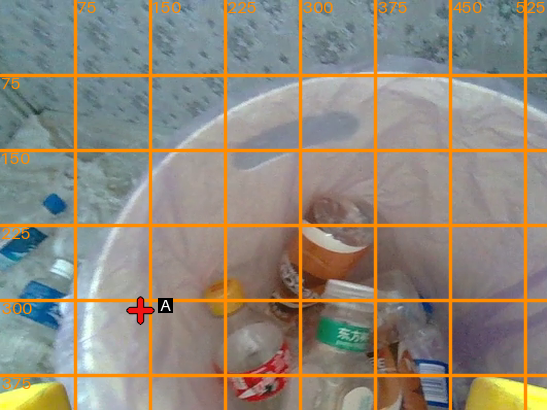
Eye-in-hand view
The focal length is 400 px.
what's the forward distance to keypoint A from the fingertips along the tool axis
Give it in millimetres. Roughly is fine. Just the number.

121

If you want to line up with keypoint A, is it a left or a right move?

left

